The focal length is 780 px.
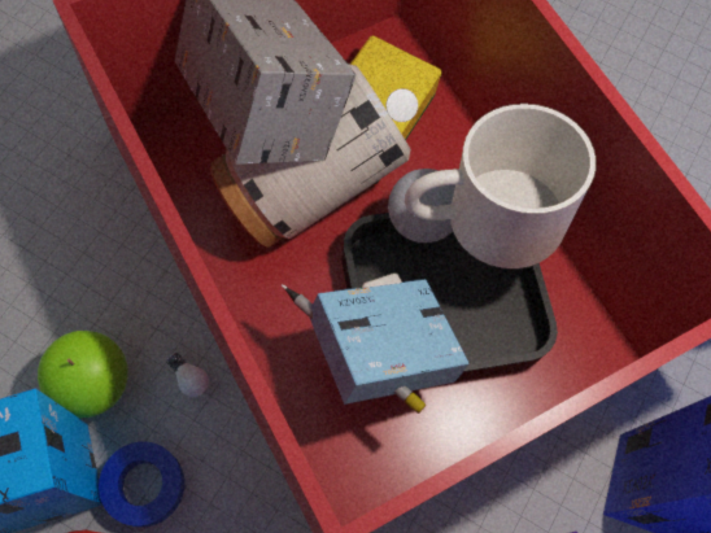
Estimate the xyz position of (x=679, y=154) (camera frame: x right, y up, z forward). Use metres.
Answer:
(0.285, 0.099, 0.705)

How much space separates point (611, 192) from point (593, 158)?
0.225 feet

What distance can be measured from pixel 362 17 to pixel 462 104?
12.1 cm

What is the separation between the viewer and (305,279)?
637mm

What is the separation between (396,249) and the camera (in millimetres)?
648

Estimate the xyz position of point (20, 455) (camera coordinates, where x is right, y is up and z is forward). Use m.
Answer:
(-0.199, -0.112, 0.453)

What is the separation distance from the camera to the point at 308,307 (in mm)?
546

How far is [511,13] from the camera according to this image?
0.573m

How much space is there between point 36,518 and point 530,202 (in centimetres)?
41.3

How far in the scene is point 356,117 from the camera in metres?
0.559

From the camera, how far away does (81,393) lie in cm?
54.1

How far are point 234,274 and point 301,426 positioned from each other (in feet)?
0.445

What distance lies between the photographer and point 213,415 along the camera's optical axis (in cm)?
59.4

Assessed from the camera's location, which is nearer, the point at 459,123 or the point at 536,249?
the point at 536,249

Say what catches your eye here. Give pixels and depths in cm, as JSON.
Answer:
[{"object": "coin", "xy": [401, 105], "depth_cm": 57.6}, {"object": "bulb", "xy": [188, 376], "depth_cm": 58.1}, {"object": "box", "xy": [261, 70], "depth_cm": 48.3}, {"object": "mug", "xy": [515, 174], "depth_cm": 58.5}]

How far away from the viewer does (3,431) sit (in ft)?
1.501
